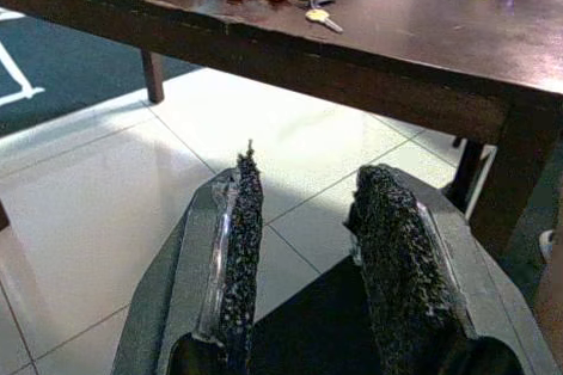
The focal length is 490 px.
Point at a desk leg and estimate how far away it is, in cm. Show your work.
Location: (532, 130)
Edges: (492, 168), (534, 188)
Size in pixels = sqrt((534 - 492)^2 + (188 - 168)^2) = 47 px
True size: about 3.8 cm
Distance from the camera = focal length * true size / size in pixels = 490 * 3.8 / 47 = 39.6 cm
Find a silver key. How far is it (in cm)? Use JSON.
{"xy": [317, 16], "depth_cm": 45.6}
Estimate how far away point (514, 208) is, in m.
0.430
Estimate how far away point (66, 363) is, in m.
0.864
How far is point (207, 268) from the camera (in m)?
0.075
